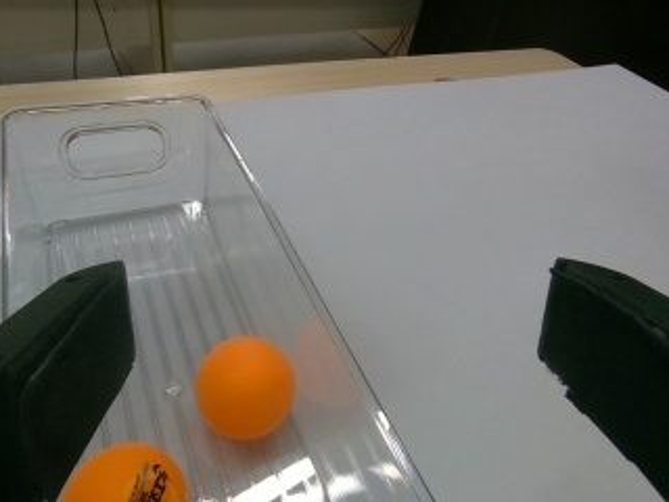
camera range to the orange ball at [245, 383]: 16.9cm
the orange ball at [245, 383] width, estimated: 3.7cm
